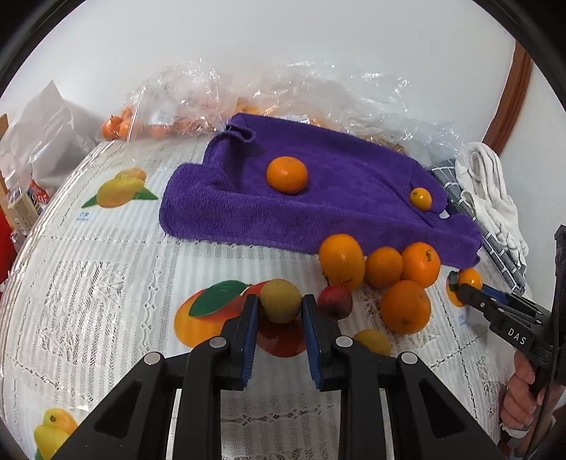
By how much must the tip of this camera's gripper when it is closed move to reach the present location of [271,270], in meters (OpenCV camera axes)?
(-0.006, -0.017, 0.023)

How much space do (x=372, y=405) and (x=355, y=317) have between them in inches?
3.96

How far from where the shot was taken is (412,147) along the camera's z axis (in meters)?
0.361

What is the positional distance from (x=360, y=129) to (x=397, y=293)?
294 mm

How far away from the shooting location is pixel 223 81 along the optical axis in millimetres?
257

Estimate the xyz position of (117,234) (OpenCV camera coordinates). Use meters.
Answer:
(-0.132, -0.009, 0.140)

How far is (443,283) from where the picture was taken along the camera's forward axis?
18.3 centimetres

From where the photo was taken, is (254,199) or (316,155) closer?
(254,199)

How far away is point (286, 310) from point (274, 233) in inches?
2.49

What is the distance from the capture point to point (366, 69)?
0.269 meters

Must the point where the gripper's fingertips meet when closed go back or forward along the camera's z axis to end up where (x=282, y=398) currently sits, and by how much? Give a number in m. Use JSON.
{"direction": "back", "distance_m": 0.032}

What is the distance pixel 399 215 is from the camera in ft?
0.777

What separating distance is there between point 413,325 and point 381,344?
0.032 metres

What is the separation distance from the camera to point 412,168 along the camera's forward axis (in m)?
0.313

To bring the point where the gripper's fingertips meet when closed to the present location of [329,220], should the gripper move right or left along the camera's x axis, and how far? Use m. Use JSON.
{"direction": "right", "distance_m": 0.035}

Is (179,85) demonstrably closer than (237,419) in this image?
No

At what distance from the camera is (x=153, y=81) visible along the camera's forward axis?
0.209 m

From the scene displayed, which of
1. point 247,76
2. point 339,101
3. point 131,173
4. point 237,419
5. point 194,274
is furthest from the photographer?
point 339,101

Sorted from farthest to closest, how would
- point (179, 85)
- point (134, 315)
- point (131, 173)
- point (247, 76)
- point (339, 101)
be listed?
1. point (339, 101)
2. point (247, 76)
3. point (179, 85)
4. point (131, 173)
5. point (134, 315)

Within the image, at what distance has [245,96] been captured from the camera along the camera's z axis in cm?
28.4

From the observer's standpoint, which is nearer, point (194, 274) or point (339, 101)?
point (194, 274)

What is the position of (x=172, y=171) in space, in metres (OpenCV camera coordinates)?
(-0.118, -0.081, 0.205)

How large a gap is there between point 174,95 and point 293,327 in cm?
31.7

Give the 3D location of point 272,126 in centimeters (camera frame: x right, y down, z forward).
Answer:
(-1.1, -16.8, 27.7)

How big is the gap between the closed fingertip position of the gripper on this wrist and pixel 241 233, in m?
0.057

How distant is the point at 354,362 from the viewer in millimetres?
65

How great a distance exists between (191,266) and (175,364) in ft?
0.274
